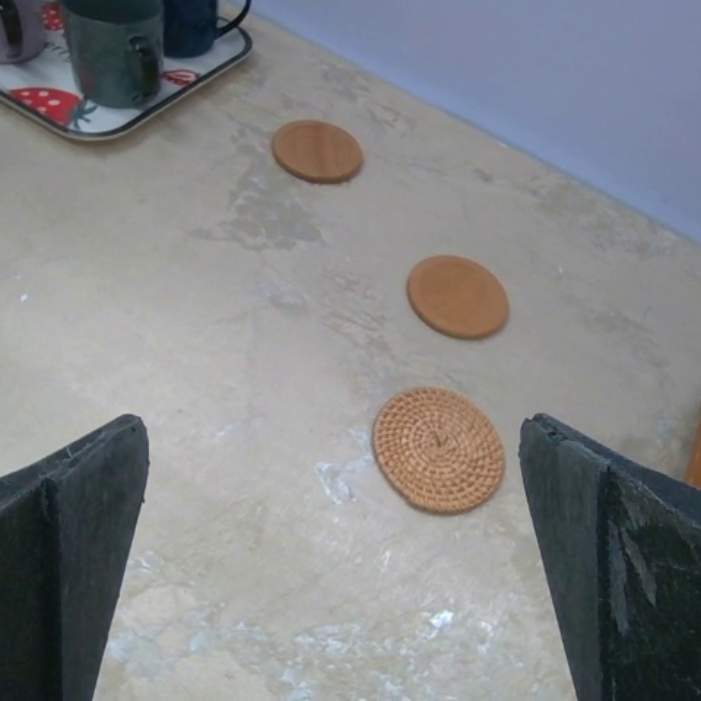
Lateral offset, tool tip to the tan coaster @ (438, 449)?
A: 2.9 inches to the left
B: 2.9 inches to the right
B
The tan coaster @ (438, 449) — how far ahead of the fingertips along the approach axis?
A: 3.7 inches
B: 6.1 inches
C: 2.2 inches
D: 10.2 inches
B
